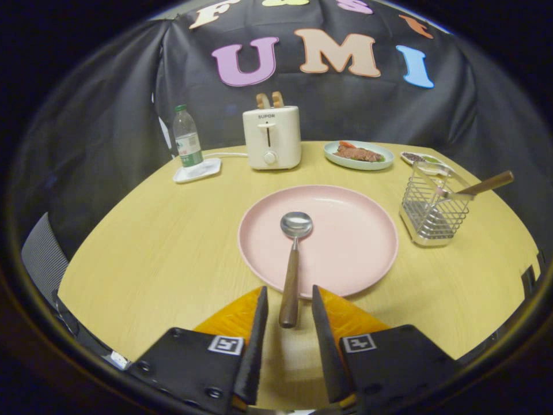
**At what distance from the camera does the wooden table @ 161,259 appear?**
About 9.3 in

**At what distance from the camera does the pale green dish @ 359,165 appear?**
About 16.2 in

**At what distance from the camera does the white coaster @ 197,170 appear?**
About 19.6 in

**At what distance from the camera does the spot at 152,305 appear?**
About 6.5 in

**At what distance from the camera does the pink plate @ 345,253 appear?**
About 8.5 in

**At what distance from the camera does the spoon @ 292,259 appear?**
About 7.4 in

